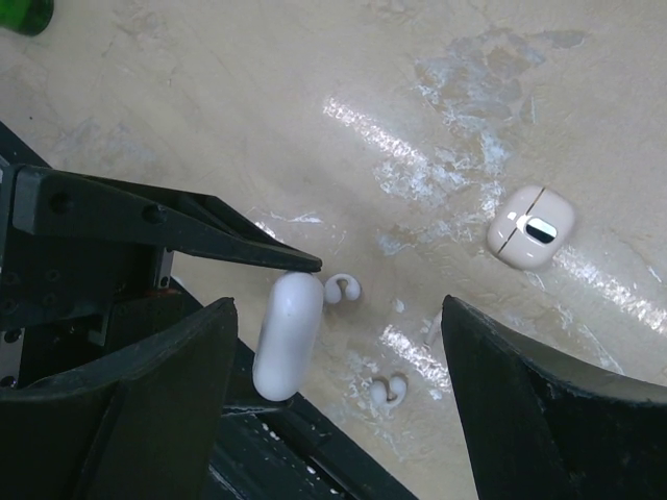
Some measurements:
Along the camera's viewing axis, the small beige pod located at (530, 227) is 26.3 centimetres out.
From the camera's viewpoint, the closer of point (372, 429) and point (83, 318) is point (83, 318).
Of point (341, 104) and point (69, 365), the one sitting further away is point (341, 104).
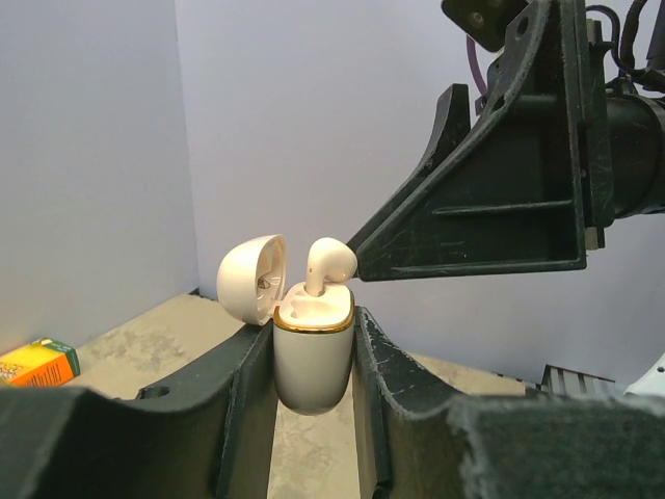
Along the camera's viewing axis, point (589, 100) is 14.3 centimetres out.
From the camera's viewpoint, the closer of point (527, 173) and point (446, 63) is point (527, 173).
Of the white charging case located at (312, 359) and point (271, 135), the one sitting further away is point (271, 135).
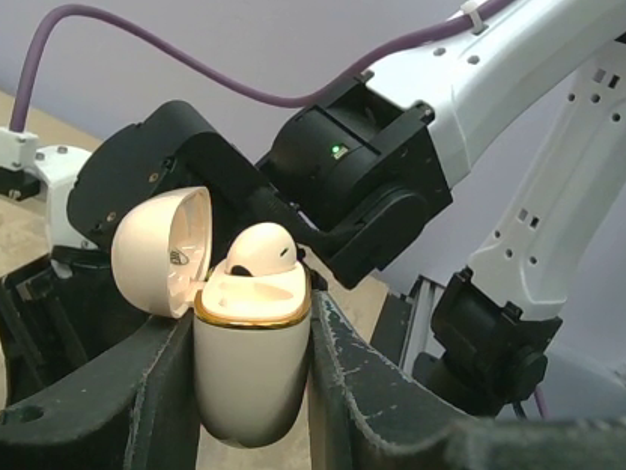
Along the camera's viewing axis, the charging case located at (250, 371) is 10.4 centimetres out.
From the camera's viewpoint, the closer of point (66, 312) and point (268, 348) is point (268, 348).
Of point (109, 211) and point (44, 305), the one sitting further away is point (44, 305).
